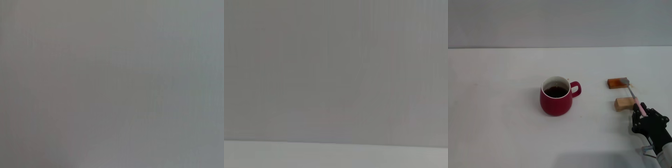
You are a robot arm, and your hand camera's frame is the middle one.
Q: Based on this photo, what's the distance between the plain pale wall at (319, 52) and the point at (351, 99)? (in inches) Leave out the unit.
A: 3.5
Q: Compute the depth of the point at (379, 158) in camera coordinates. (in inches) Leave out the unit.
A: 17.1
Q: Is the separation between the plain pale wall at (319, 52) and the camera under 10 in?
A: No
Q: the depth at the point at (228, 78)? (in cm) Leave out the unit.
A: 47.2
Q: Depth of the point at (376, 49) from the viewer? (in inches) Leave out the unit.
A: 17.9
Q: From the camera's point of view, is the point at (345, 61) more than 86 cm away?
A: No
